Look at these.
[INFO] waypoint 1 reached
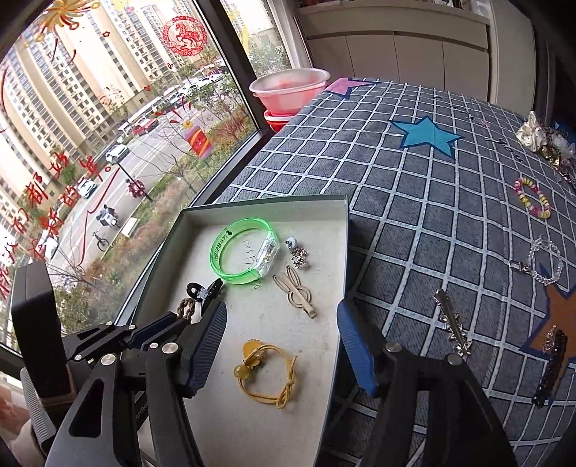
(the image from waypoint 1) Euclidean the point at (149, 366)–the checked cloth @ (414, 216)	0.245 metres
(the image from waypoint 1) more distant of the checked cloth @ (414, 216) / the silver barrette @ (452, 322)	the checked cloth
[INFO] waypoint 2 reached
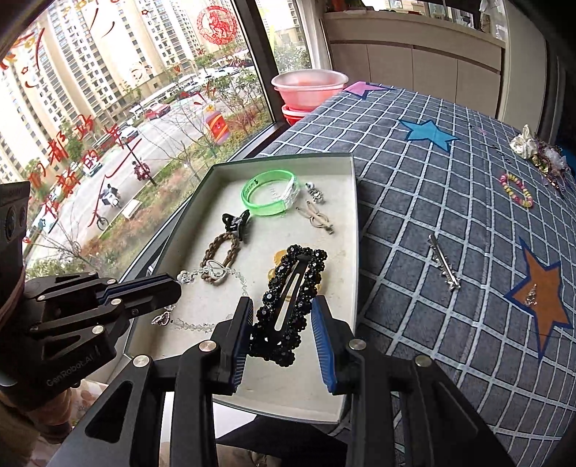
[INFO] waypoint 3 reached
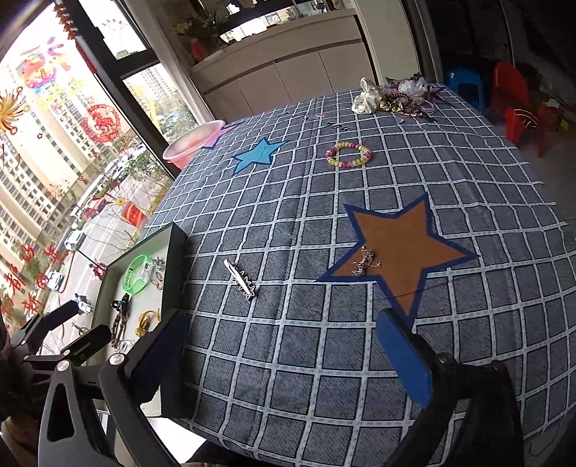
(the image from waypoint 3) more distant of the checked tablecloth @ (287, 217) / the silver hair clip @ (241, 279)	the checked tablecloth
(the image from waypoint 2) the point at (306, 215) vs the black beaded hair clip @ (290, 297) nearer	the black beaded hair clip @ (290, 297)
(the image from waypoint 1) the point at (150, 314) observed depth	0.210 metres
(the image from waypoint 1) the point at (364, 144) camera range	0.303 metres
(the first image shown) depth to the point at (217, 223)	0.277 metres
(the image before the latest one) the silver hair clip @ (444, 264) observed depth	0.184 metres
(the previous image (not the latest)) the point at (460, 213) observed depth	0.220 metres
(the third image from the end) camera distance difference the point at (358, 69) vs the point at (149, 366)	1.027 metres
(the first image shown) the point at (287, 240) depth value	0.224 metres
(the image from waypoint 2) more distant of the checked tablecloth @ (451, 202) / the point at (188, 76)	the point at (188, 76)
